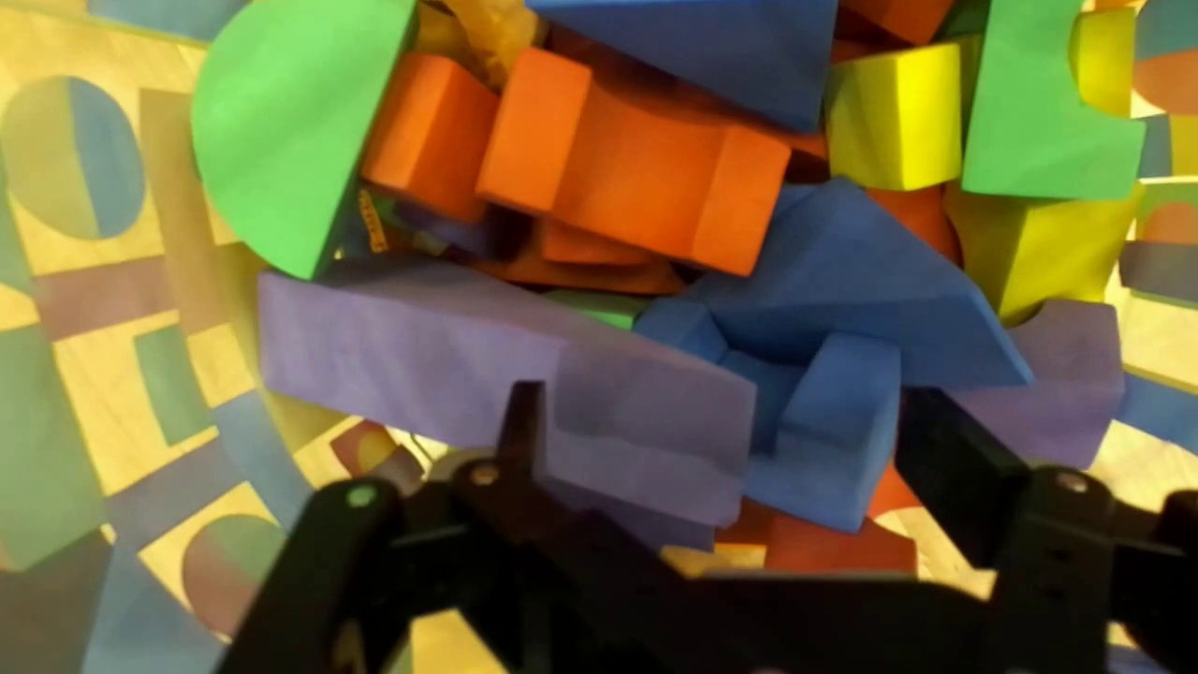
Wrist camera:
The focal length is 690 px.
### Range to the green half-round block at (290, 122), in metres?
0.168m.

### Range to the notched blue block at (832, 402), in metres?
0.171m.

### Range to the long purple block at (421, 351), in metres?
0.180m.

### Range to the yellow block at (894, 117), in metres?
0.186m.

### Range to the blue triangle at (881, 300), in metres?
0.174m.

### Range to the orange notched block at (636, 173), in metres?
0.180m.

